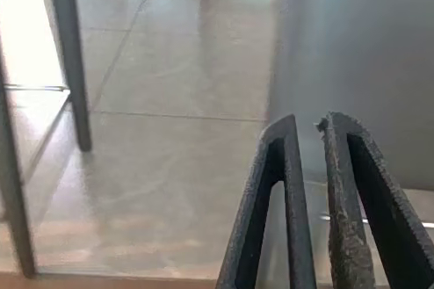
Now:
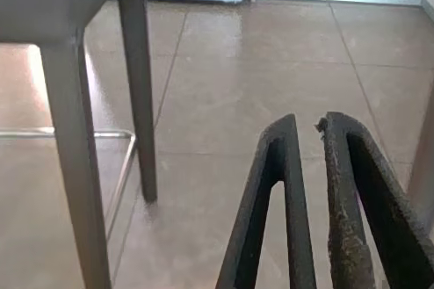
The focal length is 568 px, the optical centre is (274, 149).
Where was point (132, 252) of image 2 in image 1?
[62, 191]
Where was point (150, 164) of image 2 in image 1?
[84, 117]
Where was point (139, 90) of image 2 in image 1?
[69, 45]
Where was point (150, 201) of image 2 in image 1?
[85, 150]
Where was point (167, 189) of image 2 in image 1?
[102, 141]
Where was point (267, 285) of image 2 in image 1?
[180, 220]
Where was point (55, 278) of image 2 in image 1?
out of view
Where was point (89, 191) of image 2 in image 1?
out of view
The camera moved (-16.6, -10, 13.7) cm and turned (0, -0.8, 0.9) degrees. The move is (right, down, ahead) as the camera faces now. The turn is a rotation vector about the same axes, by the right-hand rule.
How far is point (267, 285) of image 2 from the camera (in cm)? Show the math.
In image 1: (180, 220)
Lens distortion: small
Without the rotation = (180, 220) rotated by (0, 0.8, -0.9) degrees = (189, 221)
Shift in x = 189 - 267 = -78 px
Pixels from centre = 189 - 274 = -85 px
Depth = (focal length * move right - pixels from centre * move ahead) / shift = (568 * (-16.6) - (-85) * 13.7) / (-78) = (-9428.8 - (-1164.5)) / (-78) = -8264.3 / (-78) = 106.0 cm
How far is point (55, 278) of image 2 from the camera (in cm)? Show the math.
In image 1: out of view, so can't triangulate
Estimated depth: about 100.8 cm
